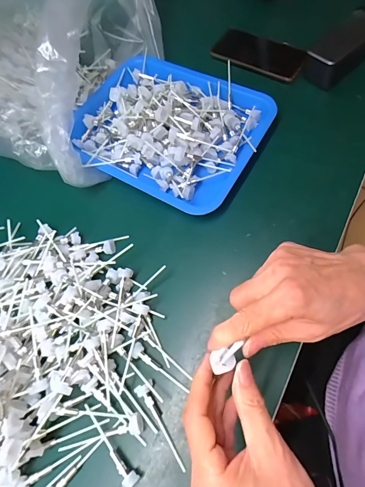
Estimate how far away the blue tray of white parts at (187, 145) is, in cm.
45.9
